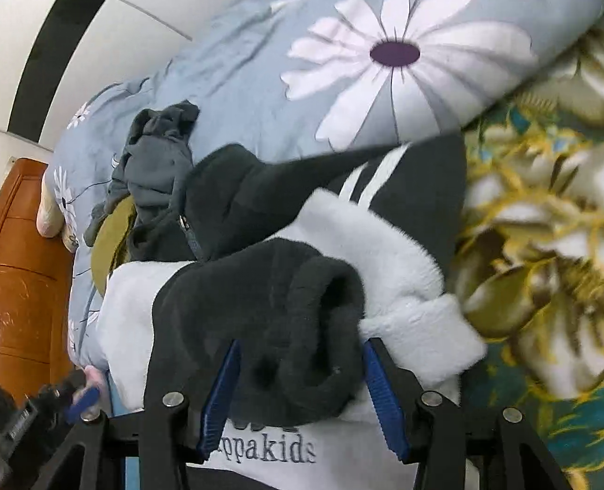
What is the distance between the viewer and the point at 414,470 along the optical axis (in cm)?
11.0

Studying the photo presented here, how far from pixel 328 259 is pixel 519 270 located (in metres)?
0.114

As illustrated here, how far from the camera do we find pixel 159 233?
262 mm

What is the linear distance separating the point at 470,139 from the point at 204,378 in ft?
0.701

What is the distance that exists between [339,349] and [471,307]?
0.091 meters

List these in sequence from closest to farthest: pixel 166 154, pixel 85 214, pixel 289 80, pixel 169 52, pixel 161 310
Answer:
pixel 161 310, pixel 289 80, pixel 166 154, pixel 85 214, pixel 169 52

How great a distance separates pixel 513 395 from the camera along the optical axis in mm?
109

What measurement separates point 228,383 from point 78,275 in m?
0.798

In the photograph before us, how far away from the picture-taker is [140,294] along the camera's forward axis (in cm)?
22.8

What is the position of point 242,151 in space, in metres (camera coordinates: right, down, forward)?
(-0.045, -0.073, 0.212)

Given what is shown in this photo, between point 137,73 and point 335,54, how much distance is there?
148.6cm

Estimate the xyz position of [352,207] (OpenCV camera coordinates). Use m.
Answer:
(0.024, -0.018, 0.137)

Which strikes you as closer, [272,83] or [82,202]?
[272,83]

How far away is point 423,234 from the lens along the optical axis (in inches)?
4.80

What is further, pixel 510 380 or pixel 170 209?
pixel 170 209

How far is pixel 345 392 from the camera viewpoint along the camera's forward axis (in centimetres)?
10.6

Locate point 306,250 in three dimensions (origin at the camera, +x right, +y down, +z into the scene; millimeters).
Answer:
(2, 3, 137)

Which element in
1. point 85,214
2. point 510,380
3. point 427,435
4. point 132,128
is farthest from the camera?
point 85,214

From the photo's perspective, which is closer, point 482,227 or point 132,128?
point 482,227

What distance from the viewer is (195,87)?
51.8cm

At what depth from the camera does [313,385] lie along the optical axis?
0.107 m

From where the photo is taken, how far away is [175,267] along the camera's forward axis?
0.222 meters

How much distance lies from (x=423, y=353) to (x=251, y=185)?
14.4 centimetres
